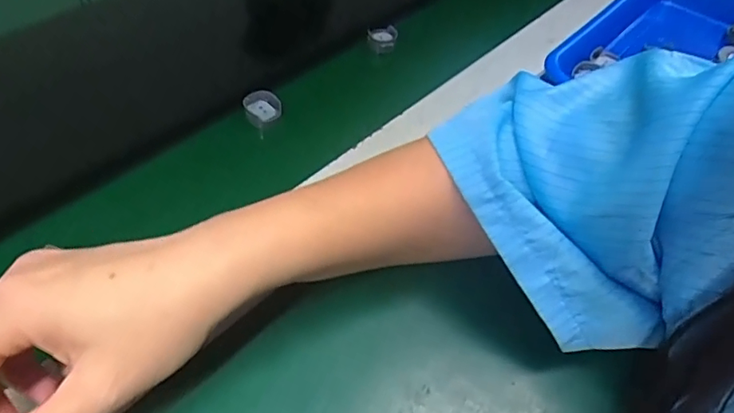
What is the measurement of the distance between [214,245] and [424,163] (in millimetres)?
109

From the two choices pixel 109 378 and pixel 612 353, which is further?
pixel 612 353

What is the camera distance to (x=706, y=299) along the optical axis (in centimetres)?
21.6

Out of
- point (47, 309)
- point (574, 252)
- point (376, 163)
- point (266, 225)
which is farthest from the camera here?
point (376, 163)

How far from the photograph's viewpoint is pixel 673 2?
501mm

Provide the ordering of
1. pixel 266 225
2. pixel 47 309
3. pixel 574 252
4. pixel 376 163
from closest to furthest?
pixel 47 309 < pixel 266 225 < pixel 574 252 < pixel 376 163

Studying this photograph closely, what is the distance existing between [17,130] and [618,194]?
805 mm

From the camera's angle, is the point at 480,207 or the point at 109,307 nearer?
the point at 109,307

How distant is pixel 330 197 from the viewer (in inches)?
9.86

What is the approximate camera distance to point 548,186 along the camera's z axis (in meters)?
0.26

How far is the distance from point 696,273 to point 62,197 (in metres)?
0.89

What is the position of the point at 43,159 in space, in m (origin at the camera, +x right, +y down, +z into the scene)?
(-0.486, -0.071, 0.795)

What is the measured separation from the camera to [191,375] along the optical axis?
0.851ft

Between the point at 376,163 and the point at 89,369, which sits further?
the point at 376,163

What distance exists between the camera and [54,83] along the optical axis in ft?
2.36

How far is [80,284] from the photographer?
0.20 m

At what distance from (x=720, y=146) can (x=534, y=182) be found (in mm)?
80

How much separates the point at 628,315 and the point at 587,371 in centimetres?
4.0

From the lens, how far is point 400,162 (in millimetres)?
271

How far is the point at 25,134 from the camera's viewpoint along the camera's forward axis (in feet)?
2.49

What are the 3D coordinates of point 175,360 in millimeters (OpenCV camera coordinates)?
(-75, 61, 208)

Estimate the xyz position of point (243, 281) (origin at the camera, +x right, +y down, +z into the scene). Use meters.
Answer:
(-0.051, 0.031, 0.219)

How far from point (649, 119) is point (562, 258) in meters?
0.07
